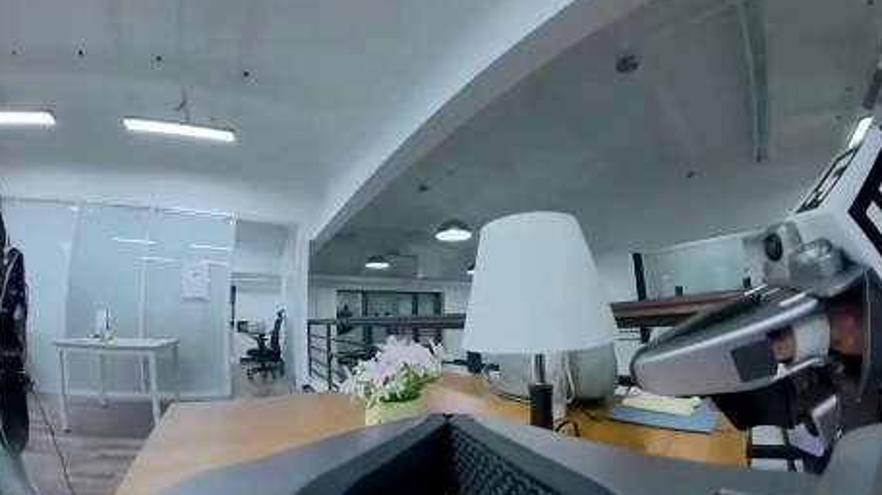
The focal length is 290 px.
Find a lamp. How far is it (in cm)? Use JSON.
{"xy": [538, 296], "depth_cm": 32.1}
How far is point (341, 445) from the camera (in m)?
0.08
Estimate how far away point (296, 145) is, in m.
3.90
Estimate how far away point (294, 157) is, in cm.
405.0
